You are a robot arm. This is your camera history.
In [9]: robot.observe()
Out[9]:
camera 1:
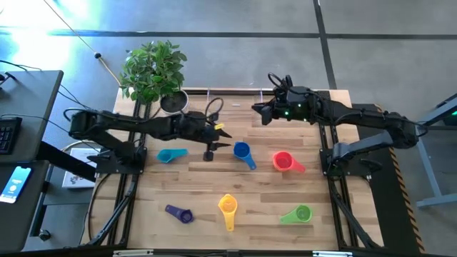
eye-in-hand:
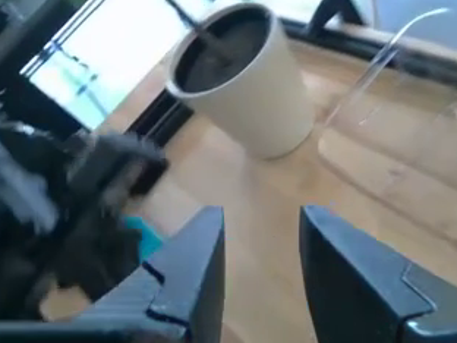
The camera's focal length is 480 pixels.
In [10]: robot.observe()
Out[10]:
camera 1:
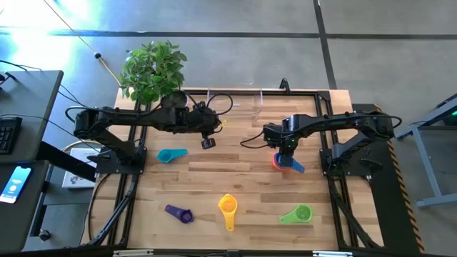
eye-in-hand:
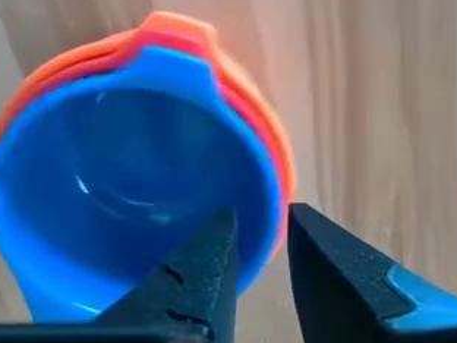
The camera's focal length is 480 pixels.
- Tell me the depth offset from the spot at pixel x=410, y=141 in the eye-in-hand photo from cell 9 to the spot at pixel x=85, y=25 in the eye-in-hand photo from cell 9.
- About 316.1 cm.
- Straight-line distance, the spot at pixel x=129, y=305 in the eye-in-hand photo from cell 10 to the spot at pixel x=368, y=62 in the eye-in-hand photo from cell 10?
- About 14.0 cm.
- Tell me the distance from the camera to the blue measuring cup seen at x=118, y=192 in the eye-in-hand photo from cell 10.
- About 16.3 cm.
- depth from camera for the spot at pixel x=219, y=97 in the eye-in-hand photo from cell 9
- About 44.9 cm.
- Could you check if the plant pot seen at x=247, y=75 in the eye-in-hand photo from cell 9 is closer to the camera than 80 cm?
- Yep.
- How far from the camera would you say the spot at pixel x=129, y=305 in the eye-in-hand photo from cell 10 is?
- About 6.2 cm.
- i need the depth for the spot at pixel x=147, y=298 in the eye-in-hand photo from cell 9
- About 6.4 cm.
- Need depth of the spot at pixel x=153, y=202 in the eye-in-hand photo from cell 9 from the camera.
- About 62.6 cm.
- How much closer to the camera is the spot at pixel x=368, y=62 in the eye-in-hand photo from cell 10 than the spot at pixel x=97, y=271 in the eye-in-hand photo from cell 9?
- 7.4 cm.
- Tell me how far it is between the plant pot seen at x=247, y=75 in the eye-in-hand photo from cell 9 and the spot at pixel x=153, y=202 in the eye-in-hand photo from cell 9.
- About 25.7 cm.
